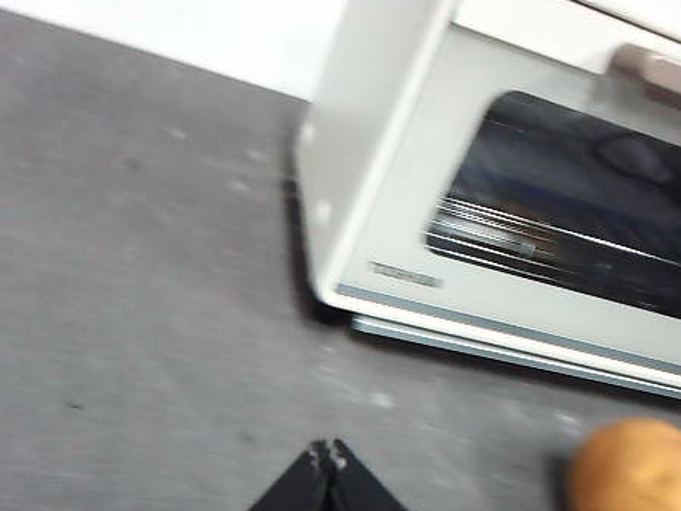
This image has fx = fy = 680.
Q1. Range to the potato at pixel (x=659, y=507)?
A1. 0.289 m

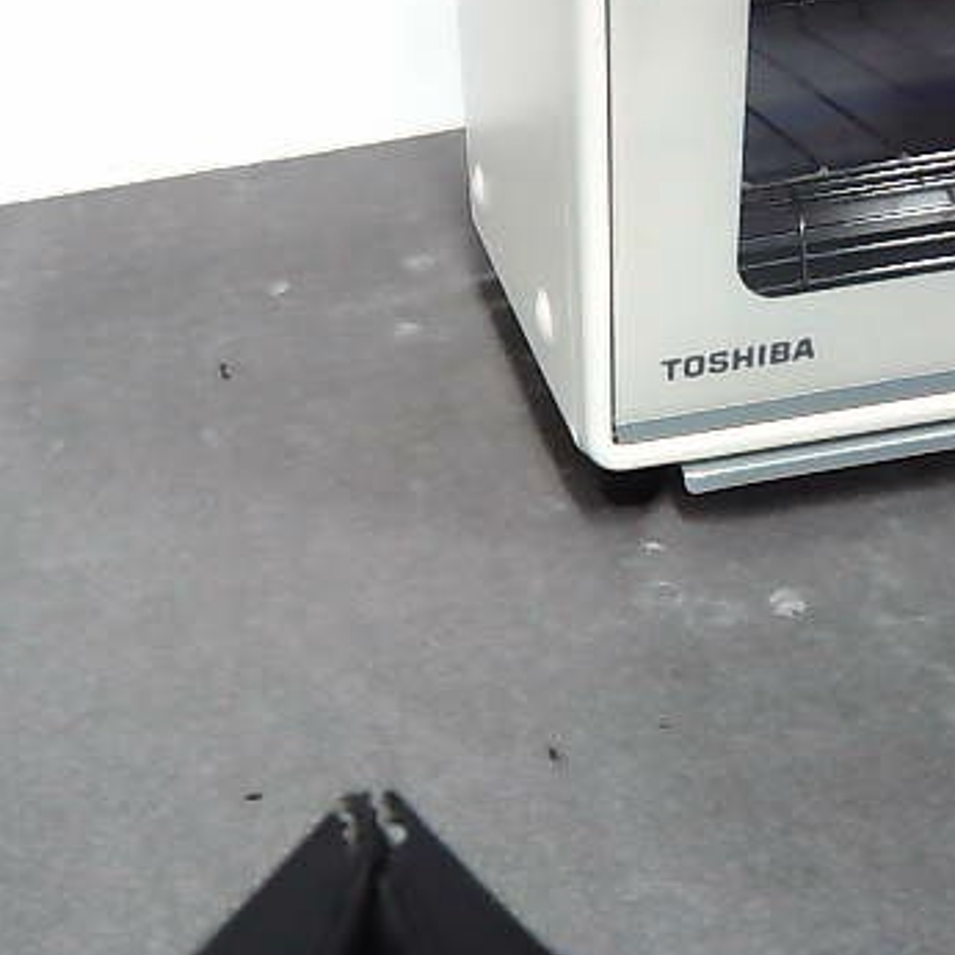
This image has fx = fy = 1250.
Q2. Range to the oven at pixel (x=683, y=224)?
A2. 0.317 m

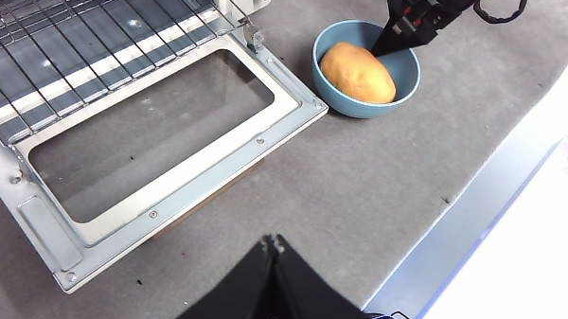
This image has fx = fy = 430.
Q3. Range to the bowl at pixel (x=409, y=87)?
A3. 0.466 m

